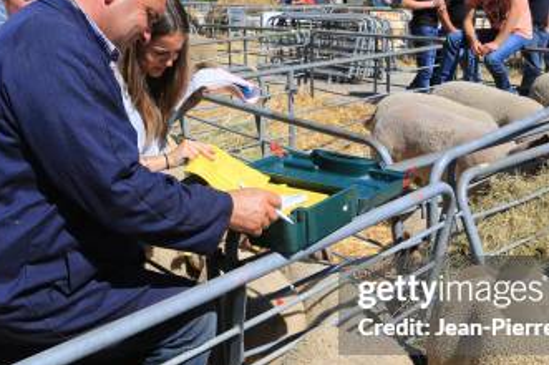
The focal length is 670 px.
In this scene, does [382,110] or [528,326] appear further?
[382,110]

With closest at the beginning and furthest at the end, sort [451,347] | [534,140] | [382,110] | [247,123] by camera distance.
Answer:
[451,347]
[534,140]
[382,110]
[247,123]

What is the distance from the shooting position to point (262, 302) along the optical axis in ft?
9.94

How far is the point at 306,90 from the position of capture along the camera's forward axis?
1132 centimetres

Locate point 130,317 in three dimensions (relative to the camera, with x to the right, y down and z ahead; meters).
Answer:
(-0.36, 0.34, 1.68)

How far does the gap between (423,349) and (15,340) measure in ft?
5.95

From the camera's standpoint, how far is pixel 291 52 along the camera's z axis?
14.1m

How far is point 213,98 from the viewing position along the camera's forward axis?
3.95 meters

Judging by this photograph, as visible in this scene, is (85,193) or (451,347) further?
(451,347)

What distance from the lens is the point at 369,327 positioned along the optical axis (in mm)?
2787

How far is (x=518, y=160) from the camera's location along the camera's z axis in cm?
307

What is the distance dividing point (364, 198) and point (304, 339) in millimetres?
623

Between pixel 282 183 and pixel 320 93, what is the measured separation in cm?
891

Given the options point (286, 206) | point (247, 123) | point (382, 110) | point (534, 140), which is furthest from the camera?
point (247, 123)

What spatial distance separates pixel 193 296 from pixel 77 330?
0.38 metres

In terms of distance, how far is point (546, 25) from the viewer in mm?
9445

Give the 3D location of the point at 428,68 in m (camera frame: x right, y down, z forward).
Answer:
(2.01, -1.48, 8.93)

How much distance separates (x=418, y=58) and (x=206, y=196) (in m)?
9.89

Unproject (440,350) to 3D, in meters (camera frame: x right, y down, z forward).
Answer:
(0.66, 0.68, 2.73)

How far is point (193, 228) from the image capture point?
187 centimetres

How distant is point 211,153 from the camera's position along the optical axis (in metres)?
2.66

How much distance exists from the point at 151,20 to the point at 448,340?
5.56ft

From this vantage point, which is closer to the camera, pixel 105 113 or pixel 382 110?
pixel 105 113
